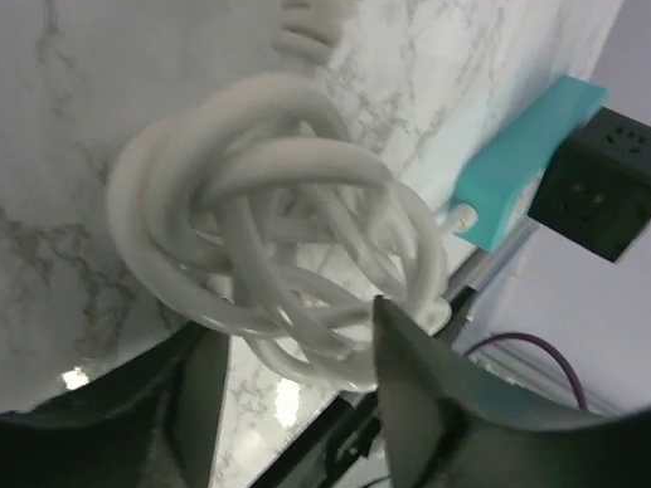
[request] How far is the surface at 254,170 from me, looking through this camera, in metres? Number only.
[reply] 0.08
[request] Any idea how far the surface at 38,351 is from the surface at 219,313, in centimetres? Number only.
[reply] 4
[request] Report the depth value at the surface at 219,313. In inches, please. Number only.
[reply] 4
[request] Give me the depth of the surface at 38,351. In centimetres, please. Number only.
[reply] 10
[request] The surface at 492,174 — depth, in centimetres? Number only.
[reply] 27
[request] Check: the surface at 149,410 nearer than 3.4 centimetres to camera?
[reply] No
